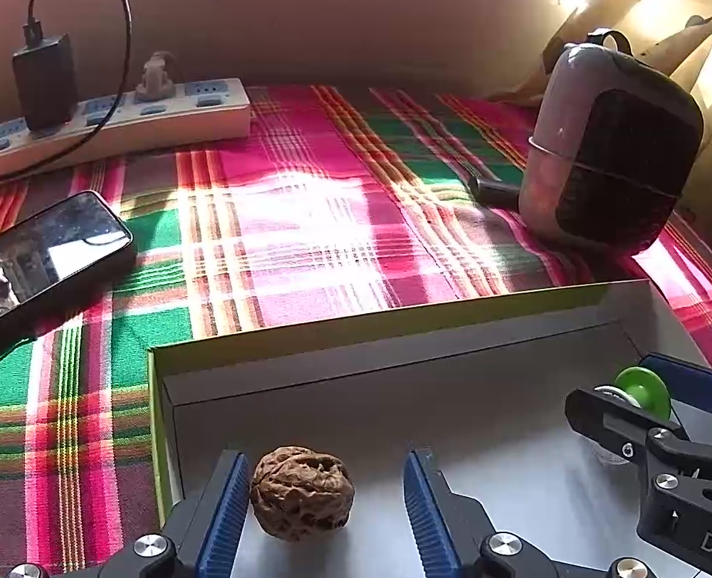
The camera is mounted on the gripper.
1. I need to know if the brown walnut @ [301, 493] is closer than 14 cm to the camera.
Yes
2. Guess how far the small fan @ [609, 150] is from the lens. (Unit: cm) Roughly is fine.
The small fan @ [609, 150] sits 21 cm from the camera.
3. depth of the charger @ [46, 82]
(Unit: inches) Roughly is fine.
In camera coordinates, the charger @ [46, 82] has a depth of 9 in.
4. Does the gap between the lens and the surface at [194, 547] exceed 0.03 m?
Yes
